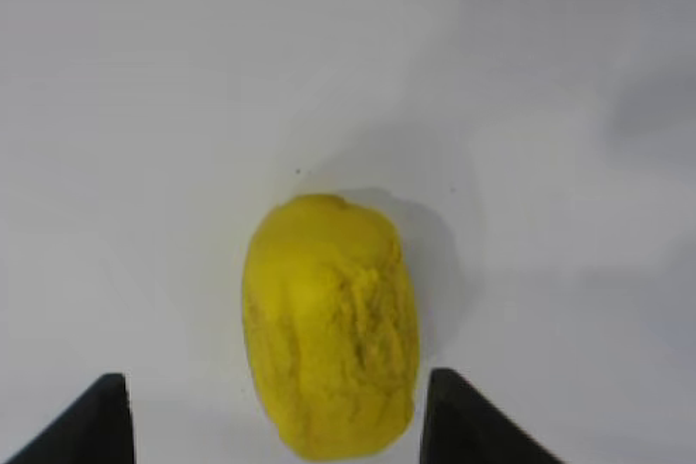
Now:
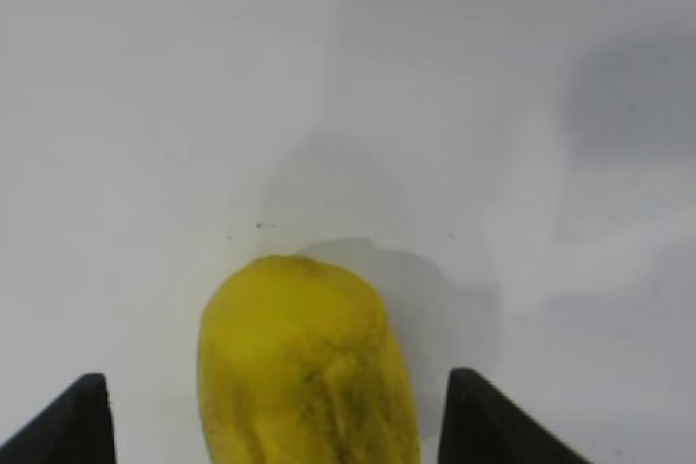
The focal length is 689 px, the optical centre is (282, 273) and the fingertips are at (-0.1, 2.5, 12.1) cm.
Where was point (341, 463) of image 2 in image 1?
[358, 357]
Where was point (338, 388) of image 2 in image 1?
[361, 297]
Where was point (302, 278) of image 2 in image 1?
[335, 211]
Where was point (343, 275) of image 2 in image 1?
[367, 211]
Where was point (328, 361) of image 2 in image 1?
[356, 275]
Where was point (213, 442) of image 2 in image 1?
[254, 338]
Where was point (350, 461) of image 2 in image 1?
[365, 356]
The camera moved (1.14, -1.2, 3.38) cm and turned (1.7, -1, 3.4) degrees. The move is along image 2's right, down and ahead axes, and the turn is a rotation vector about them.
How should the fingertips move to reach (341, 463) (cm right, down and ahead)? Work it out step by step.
Match in image 1: (358, 357)
Lens distortion: small
Corrected for the turn = (358, 357) rotated by (-1.7, 1, -3.4) degrees = (376, 373)
Parallax in y = 373 − 463 = -90 px
Pixels from centre = 373 − 273 = 100 px
Depth = (focal length × move down − pixels from centre × move ahead) / parallax = (689 × (-1.2) − 100 × 3.38) / (-90) = (-826.8 − 338) / (-90) = -1164.8 / (-90) = 12.9 cm
Right of the camera = (x − centre x) × depth / focal length = (341 − 282) × 12.9 / 689 = 1.1 cm
Down from the camera = (y − centre y) × depth / focal length = (463 − 273) × 12.9 / 689 = 3.6 cm
Offset = (right, down, depth) − fingertips = (1.1, 3.6, 12.9) − (-0.1, 2.5, 12.1) = (1.2, 1.1, 0.8) cm
Is that point where the fingertips would close? maybe
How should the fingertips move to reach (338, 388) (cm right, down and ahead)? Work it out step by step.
Match in image 1: (361, 297)
Lens distortion: small
Corrected for the turn = (361, 297) rotated by (-1.7, 1, -3.4) degrees = (375, 312)
Parallax in y = 312 − 388 = -76 px
Pixels from centre = 312 − 273 = 39 px
Depth = (focal length × move down − pixels from centre × move ahead) / parallax = (689 × (-1.2) − 39 × 3.38) / (-76) = (-826.8 − 131.82) / (-76) = -958.62 / (-76) = 12.6 cm
Right of the camera = (x − centre x) × depth / focal length = (338 − 282) × 12.6 / 689 = 1.0 cm
Down from the camera = (y − centre y) × depth / focal length = (388 − 273) × 12.6 / 689 = 2.1 cm
Offset = (right, down, depth) − fingertips = (1.0, 2.1, 12.6) − (-0.1, 2.5, 12.1) = (1.1, -0.4, 0.5) cm
Is that point where the fingertips would close? maybe
